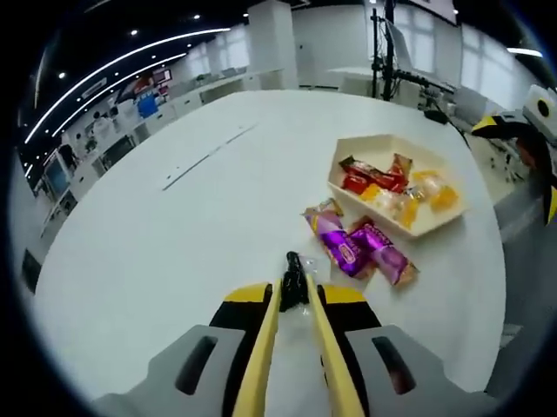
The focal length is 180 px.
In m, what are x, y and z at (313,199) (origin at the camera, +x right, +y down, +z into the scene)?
(0.028, -0.008, 0.236)

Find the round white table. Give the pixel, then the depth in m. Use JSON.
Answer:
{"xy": [174, 261], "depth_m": 0.186}

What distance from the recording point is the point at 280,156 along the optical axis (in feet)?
1.044

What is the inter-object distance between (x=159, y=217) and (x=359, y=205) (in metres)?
0.295

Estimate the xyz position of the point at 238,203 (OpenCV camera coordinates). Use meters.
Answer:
(-0.073, -0.003, 0.244)

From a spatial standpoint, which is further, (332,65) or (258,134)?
(332,65)

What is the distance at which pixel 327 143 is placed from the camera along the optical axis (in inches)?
13.26

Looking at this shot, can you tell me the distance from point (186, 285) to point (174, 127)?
0.755 metres

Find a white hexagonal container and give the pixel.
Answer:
(435, 221)

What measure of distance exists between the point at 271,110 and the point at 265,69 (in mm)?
4035

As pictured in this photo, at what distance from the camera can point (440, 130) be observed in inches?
15.20

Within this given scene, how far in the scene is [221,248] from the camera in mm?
195

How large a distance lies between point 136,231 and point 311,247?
288 mm

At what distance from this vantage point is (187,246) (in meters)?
0.201

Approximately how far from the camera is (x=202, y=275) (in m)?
0.172

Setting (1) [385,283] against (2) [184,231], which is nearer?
(1) [385,283]

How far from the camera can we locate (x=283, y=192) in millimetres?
251

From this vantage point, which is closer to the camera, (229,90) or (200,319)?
(200,319)

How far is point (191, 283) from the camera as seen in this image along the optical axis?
16.5 cm
